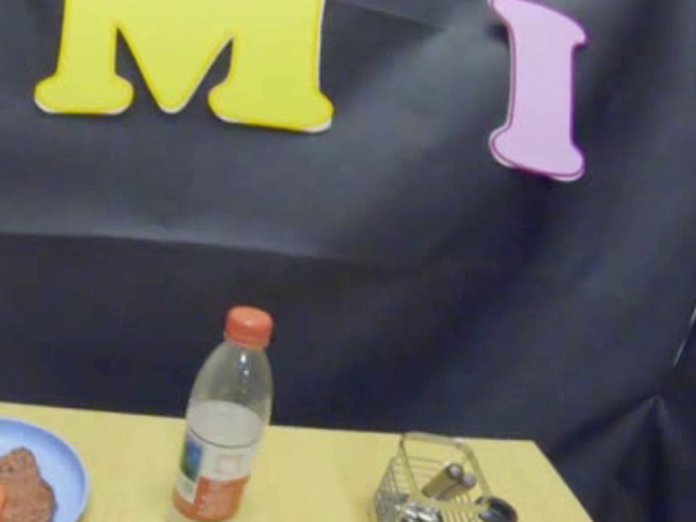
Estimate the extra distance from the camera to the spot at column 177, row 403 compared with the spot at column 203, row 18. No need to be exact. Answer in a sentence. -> Taking the spot at column 203, row 18 as the reference, the spot at column 177, row 403 is farther away by 101 mm.
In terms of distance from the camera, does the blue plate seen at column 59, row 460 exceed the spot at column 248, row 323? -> Yes.
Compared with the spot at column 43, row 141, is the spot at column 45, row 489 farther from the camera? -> No.
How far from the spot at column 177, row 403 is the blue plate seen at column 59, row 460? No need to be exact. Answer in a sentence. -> The distance separating the blue plate seen at column 59, row 460 and the spot at column 177, row 403 is roughly 281 mm.
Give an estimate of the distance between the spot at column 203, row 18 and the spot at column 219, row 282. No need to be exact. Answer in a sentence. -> Measured point to point, the spot at column 203, row 18 and the spot at column 219, row 282 are 387 mm apart.
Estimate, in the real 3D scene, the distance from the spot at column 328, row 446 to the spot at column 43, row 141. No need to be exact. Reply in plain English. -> Straight-line distance, the spot at column 328, row 446 to the spot at column 43, row 141: 531 mm.
